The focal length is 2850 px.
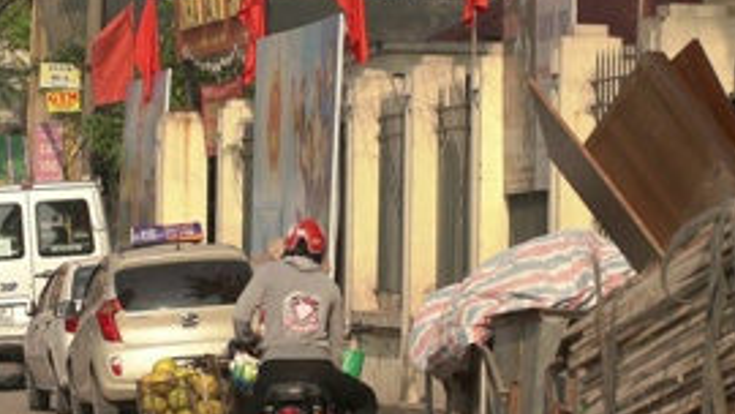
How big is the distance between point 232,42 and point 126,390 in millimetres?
12852

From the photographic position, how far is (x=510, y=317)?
15579 mm

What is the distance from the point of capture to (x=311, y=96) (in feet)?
99.7

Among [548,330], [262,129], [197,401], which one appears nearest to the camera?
[548,330]

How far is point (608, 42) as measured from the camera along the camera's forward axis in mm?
22707

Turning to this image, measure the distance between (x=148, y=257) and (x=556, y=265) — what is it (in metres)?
10.7

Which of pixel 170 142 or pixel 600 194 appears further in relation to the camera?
pixel 170 142

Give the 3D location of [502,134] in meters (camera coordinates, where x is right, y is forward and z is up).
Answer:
(1.18, 25.03, 0.63)

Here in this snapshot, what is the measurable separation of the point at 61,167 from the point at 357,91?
20263 mm

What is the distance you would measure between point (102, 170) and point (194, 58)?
11.5 metres

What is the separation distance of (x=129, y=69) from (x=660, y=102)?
32.9 meters

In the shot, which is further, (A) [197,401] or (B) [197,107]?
(B) [197,107]

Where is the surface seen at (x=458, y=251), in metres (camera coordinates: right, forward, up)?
(0.83, 25.91, -0.41)

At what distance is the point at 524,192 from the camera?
2429cm

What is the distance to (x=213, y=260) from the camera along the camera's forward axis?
25933 millimetres

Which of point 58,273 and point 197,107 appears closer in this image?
point 58,273

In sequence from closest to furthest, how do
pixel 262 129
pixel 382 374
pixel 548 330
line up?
pixel 548 330 → pixel 382 374 → pixel 262 129

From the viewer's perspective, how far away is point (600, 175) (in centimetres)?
1128

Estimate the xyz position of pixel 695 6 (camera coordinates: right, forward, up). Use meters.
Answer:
(2.30, 20.08, 1.40)

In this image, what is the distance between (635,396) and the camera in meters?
10.3

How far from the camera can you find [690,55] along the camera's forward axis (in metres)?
11.4

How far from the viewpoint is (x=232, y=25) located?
123ft

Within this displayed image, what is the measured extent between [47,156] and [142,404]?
2958 centimetres
